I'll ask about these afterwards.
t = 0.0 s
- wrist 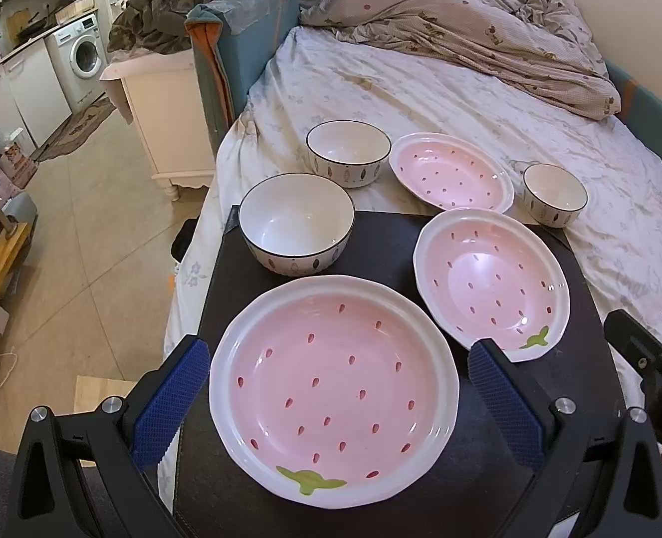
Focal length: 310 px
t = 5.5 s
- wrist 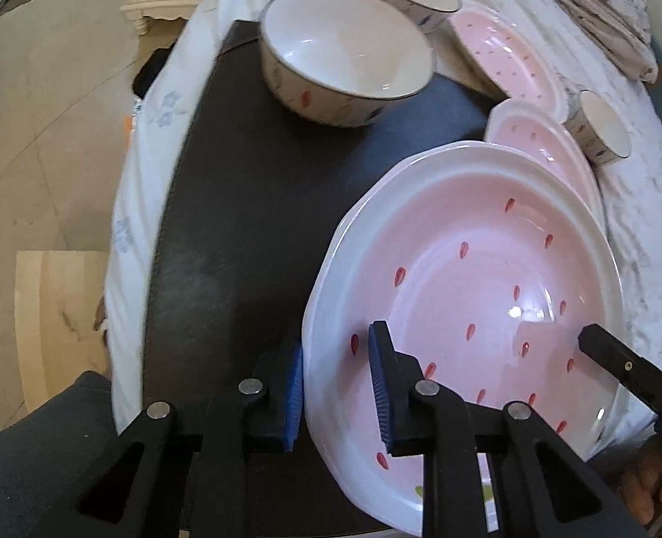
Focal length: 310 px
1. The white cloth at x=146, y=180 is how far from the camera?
0.165 m
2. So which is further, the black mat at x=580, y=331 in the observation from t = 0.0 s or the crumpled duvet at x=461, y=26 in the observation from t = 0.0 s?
the crumpled duvet
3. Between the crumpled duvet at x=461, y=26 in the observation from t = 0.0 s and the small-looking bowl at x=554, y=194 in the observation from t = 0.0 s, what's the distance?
0.772 m
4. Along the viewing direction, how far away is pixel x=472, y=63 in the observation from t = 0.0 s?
0.757 m
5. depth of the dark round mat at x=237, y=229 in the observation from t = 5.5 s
0.173 m
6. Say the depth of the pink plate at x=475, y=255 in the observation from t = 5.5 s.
0.146 m
